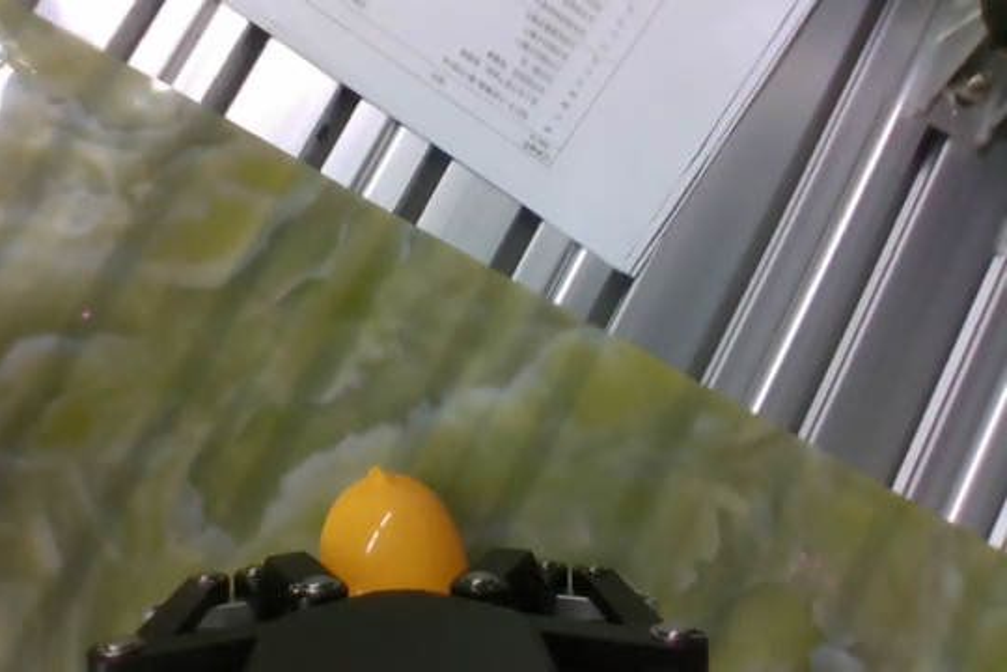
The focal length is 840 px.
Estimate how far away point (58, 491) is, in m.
0.285
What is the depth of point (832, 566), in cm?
29.4
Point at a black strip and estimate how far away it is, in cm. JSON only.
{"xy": [433, 167], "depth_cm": 30.7}
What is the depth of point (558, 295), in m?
0.303
